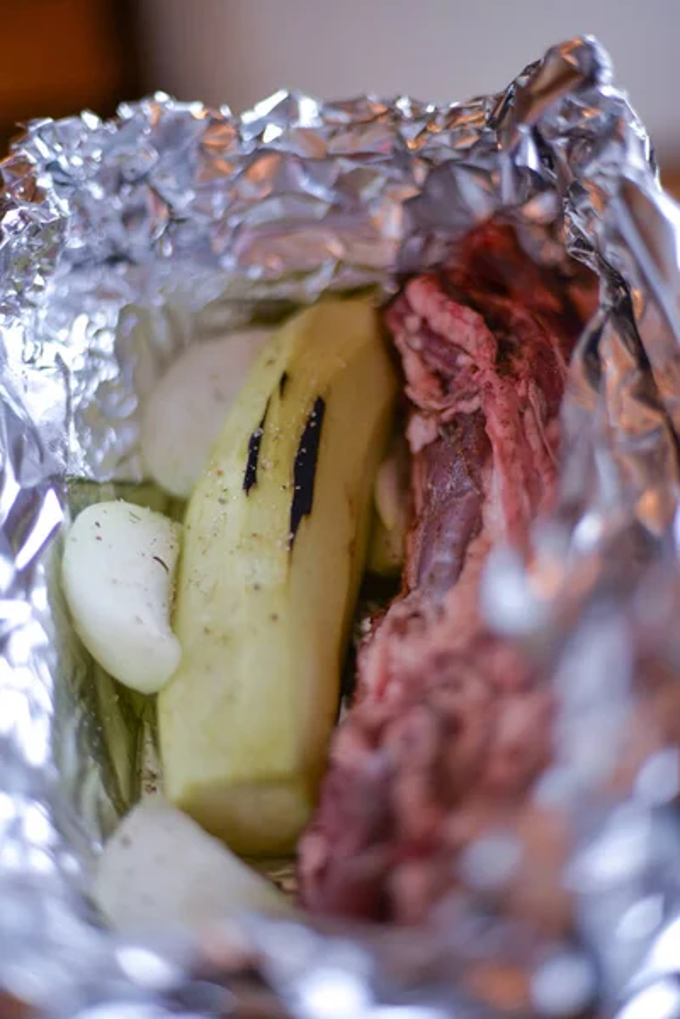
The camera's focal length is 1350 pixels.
Prompt: What's the range from the camera to the white onion piece at (175, 875) in meters?
Response: 0.309

